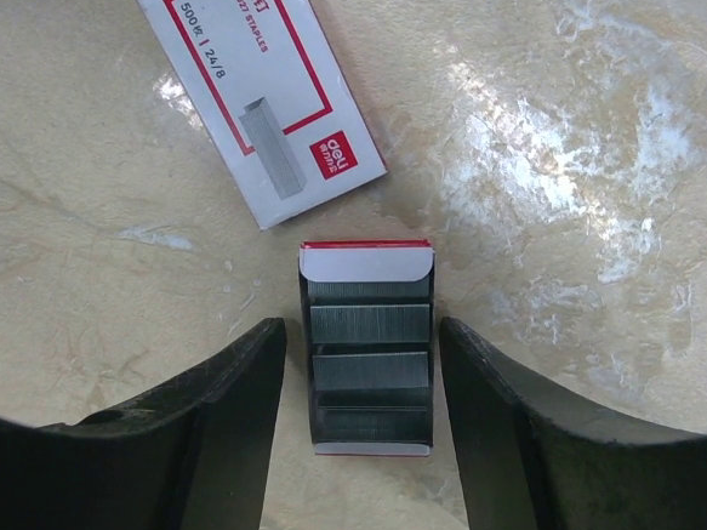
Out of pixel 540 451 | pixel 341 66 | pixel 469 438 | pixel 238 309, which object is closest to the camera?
pixel 540 451

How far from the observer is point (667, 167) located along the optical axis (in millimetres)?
131

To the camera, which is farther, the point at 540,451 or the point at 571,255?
the point at 571,255

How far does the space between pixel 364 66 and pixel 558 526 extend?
0.115 meters

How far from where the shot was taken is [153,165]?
0.144m

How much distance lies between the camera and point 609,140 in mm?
130

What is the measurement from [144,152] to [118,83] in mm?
20

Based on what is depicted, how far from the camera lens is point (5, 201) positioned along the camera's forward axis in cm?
15.1

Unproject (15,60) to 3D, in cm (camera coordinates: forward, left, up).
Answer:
(13.8, 9.7, 5.8)

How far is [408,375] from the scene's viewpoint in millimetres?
143

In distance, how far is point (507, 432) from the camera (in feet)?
0.260

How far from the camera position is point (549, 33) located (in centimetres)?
12.4

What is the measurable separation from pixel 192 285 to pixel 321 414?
5.8 cm

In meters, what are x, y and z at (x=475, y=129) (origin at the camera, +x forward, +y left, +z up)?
(0.133, -0.034, 0.038)

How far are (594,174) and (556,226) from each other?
0.018 meters

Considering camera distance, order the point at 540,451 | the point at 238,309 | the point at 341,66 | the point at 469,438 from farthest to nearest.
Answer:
the point at 238,309, the point at 341,66, the point at 469,438, the point at 540,451

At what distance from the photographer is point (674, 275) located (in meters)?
0.140

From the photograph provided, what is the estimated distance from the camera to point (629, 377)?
0.150 metres

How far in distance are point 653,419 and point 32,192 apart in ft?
0.698

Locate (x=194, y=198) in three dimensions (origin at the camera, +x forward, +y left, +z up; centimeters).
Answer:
(14.6, 4.8, 2.0)

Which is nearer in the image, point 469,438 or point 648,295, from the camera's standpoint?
point 469,438

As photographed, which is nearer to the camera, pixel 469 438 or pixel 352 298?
pixel 469 438

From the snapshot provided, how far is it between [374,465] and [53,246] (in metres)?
0.130
